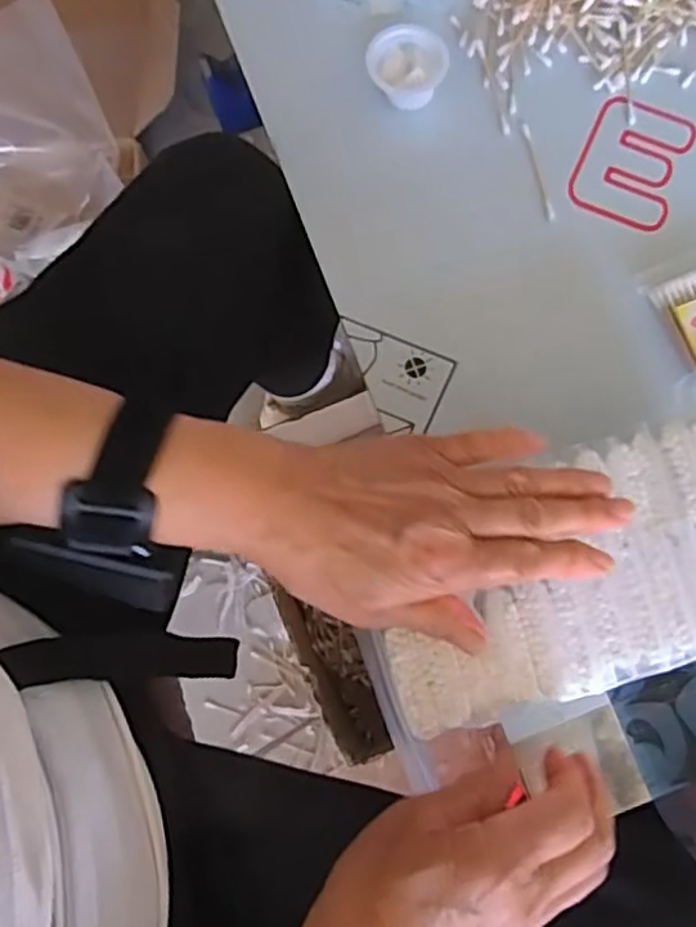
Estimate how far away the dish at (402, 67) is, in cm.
50.7
